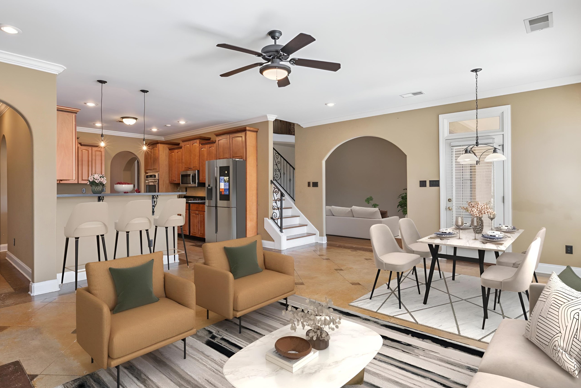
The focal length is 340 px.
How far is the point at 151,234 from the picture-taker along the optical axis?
555 centimetres

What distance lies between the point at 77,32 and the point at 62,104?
11.2 ft

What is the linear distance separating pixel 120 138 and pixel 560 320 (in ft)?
31.2

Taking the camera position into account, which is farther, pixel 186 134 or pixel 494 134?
pixel 186 134

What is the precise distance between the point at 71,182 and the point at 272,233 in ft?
12.8

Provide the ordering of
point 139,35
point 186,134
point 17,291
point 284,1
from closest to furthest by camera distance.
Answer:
point 284,1 < point 139,35 < point 17,291 < point 186,134

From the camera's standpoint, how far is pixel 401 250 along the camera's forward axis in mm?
4798

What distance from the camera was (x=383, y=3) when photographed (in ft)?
9.41

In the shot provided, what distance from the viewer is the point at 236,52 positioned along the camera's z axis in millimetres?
3762

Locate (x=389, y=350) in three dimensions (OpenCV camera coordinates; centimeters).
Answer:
(81, 129, 285)

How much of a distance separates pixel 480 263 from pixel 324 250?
11.7 ft

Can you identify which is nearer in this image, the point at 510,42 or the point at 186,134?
the point at 510,42

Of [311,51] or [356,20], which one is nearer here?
[356,20]

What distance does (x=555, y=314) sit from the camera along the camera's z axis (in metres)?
1.98

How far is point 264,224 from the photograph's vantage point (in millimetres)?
7445

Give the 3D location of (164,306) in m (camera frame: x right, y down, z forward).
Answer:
(-1.01, 0.90, 2.65)

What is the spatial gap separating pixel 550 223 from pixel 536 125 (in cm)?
147

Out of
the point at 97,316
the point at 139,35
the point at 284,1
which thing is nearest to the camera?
the point at 97,316

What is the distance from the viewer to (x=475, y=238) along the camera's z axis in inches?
158

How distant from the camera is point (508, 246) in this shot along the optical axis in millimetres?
3808

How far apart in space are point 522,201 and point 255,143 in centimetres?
502

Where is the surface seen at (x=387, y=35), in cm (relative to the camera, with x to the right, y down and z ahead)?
(98, -161, 347)

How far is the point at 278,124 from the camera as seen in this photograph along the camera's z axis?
1062 centimetres
